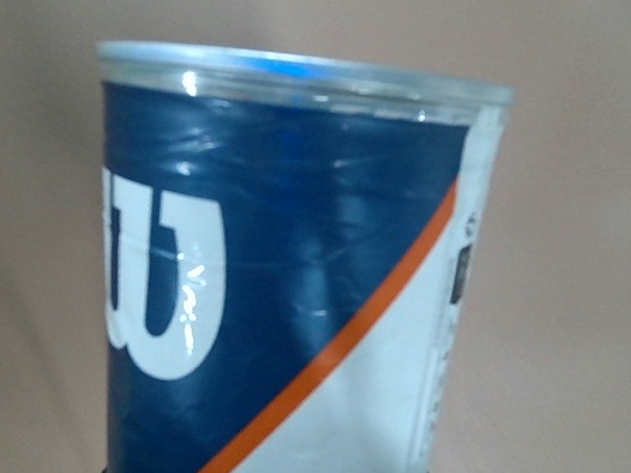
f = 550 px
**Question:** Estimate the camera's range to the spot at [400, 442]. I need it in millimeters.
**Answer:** 102mm

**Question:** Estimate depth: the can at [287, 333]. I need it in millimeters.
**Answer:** 91mm

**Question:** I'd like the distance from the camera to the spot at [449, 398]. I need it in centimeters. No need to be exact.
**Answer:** 31cm

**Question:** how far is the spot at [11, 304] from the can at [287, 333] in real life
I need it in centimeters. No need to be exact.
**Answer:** 27cm

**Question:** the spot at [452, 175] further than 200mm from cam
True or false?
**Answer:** false

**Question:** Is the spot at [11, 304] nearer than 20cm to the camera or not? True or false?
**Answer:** false

